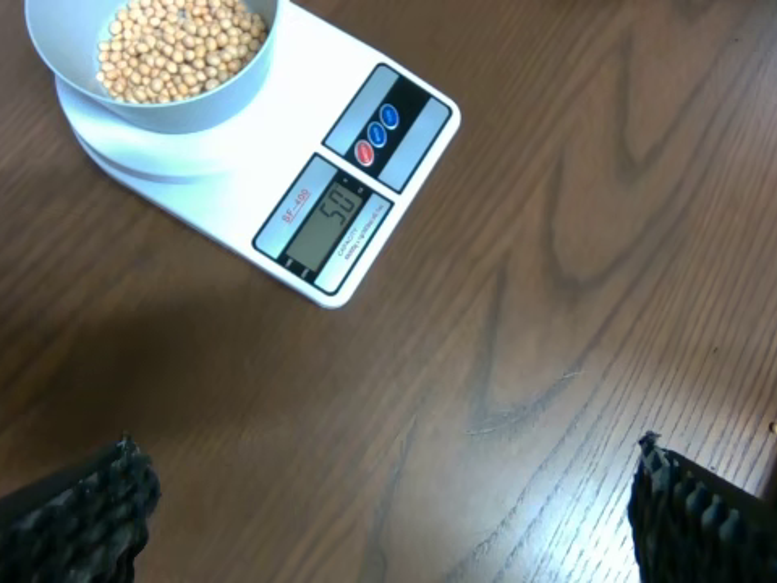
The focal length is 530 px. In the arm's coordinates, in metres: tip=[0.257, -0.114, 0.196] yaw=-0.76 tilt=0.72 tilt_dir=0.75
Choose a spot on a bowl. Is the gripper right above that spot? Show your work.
Bowl: at (67, 23)
Spot straight below the gripper: (374, 448)
Gap right in the image ≈ -0.161 m
Gap up in the image ≈ 0.206 m
Image right, in the arm's axes = (cos(yaw), sin(yaw)) = (cos(-0.76), sin(-0.76)) = (0.725, -0.689)
Image up, in the arm's axes = (-sin(yaw), cos(yaw)) = (0.689, 0.725)
Move = gap right × image right + gap up × image up = -0.161 × (0.725, -0.689) + 0.206 × (0.689, 0.725) = (0.025, 0.260) m
Goal = tip + move = (0.257, -0.114) + (0.025, 0.260) = (0.282, 0.146) m
Distance to move = √(0.025² + 0.260²) = 0.261 m
Lined up (within 0.02 m)? 0.261 ≥ 0.02, so no
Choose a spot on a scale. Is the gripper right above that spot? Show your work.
Scale: at (293, 183)
Spot straight below the gripper: (374, 448)
Gap right in the image ≈ -0.050 m
Gap up in the image ≈ 0.146 m
Image right, in the arm's axes = (cos(yaw), sin(yaw)) = (cos(-0.76), sin(-0.76)) = (0.725, -0.689)
Image up, in the arm's axes = (-sin(yaw), cos(yaw)) = (0.689, 0.725)
Move = gap right × image right + gap up × image up = -0.050 × (0.725, -0.689) + 0.146 × (0.689, 0.725) = (0.064, 0.140) m
Goal = tip + move = (0.257, -0.114) + (0.064, 0.140) = (0.321, 0.026) m
Distance to move = √(0.064² + 0.140²) = 0.154 m
Lined up (within 0.02 m)? 0.154 ≥ 0.02, so no
